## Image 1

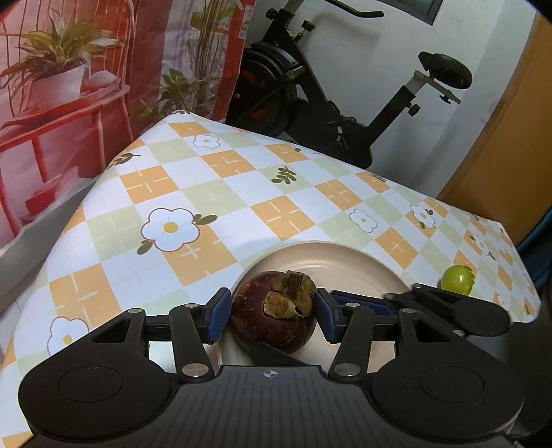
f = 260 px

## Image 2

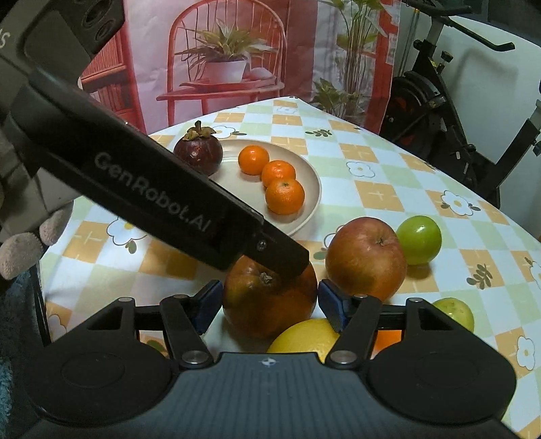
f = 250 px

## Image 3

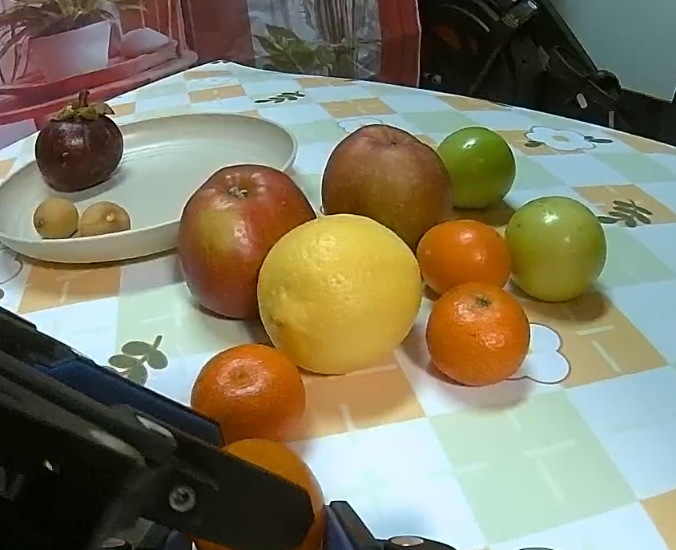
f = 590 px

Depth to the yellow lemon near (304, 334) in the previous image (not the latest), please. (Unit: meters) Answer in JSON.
{"answer_m": 0.121}
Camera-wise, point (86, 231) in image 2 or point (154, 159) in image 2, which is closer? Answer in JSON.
{"answer": "point (154, 159) in image 2"}
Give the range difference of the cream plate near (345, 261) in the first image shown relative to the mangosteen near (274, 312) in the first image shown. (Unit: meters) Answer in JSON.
{"answer_m": 0.107}
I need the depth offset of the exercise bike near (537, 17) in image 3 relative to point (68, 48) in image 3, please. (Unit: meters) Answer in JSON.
{"answer_m": 0.210}
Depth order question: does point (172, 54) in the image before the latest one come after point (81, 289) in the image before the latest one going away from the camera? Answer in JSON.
{"answer": true}
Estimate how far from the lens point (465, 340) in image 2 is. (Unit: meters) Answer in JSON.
{"answer_m": 0.050}
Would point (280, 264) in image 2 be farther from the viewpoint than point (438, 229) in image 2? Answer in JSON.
{"answer": false}
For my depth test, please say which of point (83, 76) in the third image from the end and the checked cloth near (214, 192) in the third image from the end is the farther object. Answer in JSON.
{"answer": "point (83, 76) in the third image from the end"}
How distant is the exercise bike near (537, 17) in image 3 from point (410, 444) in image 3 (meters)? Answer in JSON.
{"answer_m": 1.146}
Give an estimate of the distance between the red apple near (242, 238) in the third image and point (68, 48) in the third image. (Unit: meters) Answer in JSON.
{"answer_m": 0.861}
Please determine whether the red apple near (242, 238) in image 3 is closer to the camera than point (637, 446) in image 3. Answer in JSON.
{"answer": false}
